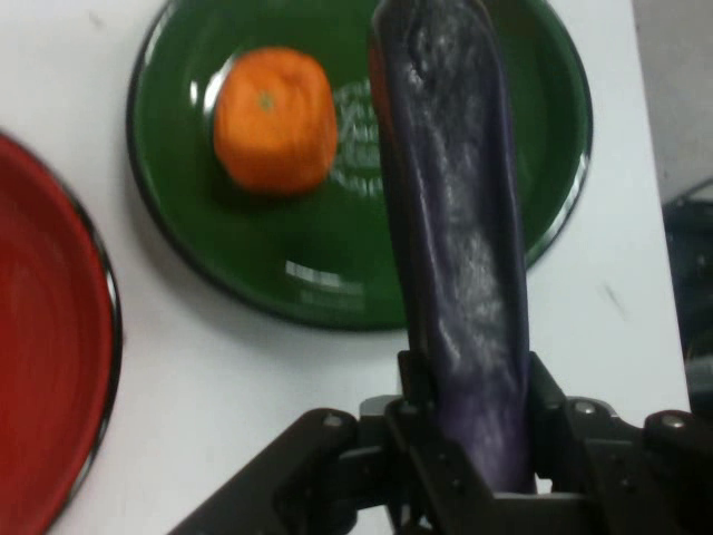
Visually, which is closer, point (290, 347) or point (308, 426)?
point (308, 426)

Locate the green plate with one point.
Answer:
(333, 290)

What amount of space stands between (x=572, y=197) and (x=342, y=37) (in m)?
0.15

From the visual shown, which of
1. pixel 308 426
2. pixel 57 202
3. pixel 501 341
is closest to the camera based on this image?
pixel 308 426

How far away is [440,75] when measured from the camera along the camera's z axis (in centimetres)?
16.2

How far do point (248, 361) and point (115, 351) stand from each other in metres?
0.06

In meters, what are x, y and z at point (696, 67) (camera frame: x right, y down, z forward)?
(0.553, -0.325, 1.109)

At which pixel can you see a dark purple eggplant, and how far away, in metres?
(456, 235), 0.160 metres

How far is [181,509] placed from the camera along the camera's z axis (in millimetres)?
315

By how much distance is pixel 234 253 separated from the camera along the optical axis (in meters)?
0.33

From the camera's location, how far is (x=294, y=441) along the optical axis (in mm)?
123

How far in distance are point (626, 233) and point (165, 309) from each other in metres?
0.24

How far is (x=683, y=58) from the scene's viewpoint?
3.637ft

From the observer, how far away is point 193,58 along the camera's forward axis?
1.141 feet

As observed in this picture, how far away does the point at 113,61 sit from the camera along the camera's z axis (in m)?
0.35

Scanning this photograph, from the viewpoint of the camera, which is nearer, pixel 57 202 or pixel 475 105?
pixel 475 105

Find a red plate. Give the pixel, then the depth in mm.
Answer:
[44,347], 319 mm

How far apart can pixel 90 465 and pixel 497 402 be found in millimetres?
207

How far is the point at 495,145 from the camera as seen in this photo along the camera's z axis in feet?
0.54

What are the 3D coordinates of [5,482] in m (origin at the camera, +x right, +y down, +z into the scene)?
(-0.158, 0.097, 0.304)

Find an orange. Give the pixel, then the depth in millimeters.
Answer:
(276,119), 311 millimeters
